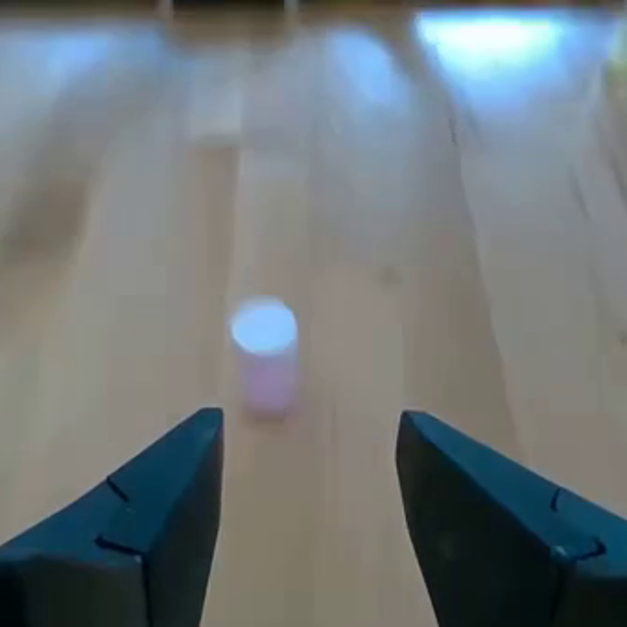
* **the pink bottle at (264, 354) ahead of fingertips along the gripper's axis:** 12.7 centimetres
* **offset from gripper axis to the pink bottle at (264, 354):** 0.9 centimetres to the left, 3.3 centimetres down
